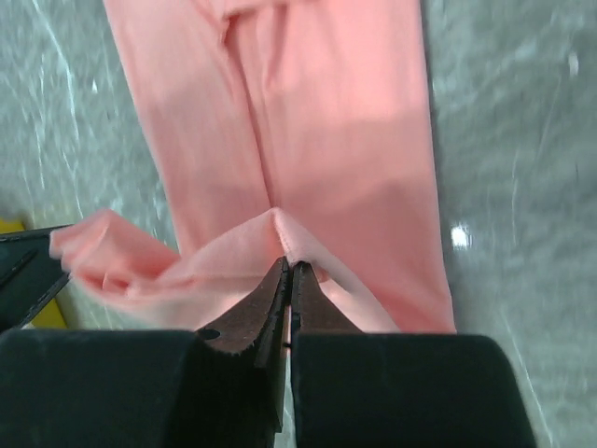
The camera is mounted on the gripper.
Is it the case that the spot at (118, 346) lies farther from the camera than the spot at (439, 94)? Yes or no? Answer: no
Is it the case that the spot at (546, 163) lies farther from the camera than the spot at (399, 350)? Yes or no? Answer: yes
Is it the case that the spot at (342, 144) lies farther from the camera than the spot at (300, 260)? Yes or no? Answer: yes
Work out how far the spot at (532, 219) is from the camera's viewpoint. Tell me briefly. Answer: Around 181 mm.
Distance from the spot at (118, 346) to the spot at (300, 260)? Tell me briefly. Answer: Around 109 mm, point to point.
